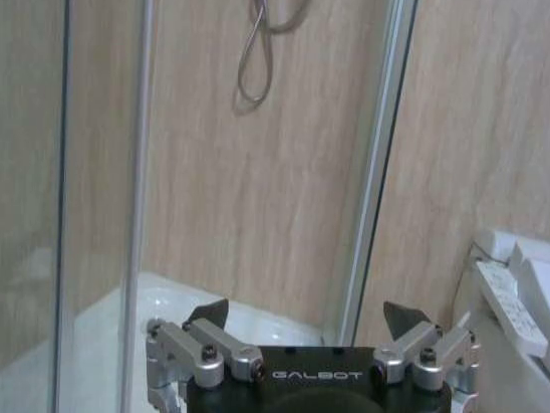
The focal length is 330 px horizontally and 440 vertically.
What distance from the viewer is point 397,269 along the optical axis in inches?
47.69

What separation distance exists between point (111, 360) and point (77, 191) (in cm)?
21.1

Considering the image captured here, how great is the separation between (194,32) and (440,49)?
88.5 centimetres

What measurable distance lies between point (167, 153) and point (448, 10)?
1091mm

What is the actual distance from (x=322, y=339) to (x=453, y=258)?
53.1 centimetres

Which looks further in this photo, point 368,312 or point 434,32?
point 368,312

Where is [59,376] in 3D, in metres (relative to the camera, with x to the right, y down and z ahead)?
(-0.337, 0.200, 0.531)

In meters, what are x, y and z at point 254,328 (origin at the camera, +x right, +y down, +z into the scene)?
(-0.075, 0.344, 1.254)

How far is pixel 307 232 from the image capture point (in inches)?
48.88

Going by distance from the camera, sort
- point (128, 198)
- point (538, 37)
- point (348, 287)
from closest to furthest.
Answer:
point (128, 198), point (348, 287), point (538, 37)

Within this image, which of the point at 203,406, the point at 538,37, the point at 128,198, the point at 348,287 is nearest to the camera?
the point at 203,406

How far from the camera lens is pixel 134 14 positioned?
451 mm

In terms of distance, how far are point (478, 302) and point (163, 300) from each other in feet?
3.575

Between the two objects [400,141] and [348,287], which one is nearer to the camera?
[348,287]

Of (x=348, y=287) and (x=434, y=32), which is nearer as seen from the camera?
(x=348, y=287)

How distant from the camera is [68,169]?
1.569ft

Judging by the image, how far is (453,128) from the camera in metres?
1.119

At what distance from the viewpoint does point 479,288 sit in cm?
95.0

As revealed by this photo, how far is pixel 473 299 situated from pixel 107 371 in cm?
97.4

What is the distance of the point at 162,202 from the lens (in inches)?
52.30

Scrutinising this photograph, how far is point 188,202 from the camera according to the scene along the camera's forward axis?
1.311 meters

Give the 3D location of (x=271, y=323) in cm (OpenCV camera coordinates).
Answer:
(-1.1, 33.6, 127.4)

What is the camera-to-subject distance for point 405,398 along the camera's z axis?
0.128 metres
